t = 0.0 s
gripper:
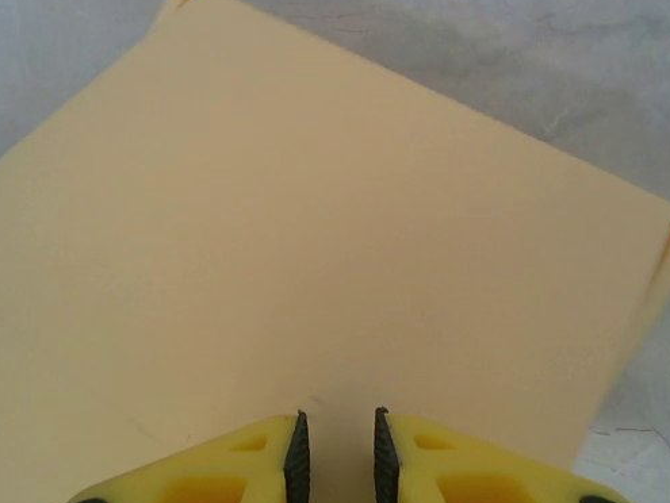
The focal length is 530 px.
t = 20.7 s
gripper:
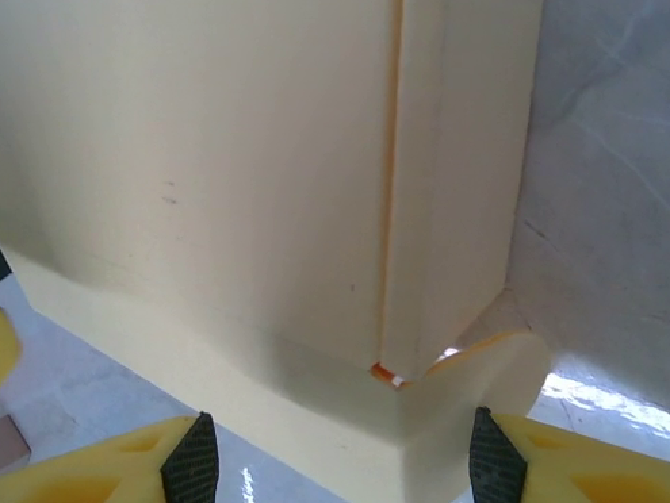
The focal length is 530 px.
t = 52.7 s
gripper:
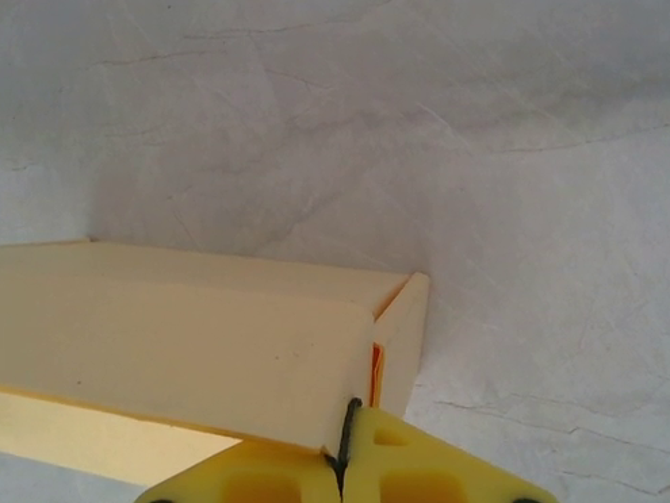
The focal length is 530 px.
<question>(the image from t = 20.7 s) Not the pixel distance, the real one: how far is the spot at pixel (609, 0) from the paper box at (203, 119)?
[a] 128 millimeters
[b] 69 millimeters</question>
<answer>b</answer>
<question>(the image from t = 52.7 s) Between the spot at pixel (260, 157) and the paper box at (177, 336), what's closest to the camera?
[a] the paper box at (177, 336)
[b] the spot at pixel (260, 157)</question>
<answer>a</answer>
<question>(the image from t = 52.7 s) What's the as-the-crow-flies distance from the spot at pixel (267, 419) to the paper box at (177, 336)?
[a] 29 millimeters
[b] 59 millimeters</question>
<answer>a</answer>
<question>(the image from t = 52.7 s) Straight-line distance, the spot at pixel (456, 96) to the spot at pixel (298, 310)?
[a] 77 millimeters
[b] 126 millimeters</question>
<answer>b</answer>
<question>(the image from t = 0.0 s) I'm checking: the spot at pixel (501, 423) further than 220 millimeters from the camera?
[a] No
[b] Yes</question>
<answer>a</answer>
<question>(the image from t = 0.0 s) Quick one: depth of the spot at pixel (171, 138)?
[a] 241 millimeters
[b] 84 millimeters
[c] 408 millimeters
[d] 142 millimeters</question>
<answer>d</answer>
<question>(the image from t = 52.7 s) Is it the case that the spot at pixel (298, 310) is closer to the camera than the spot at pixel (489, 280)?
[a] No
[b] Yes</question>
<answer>b</answer>
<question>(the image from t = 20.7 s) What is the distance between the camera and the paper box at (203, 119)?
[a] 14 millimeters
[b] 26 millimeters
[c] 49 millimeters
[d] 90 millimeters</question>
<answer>d</answer>
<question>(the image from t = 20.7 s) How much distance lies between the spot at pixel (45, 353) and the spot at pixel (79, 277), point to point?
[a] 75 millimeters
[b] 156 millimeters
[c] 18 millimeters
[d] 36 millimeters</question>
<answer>b</answer>
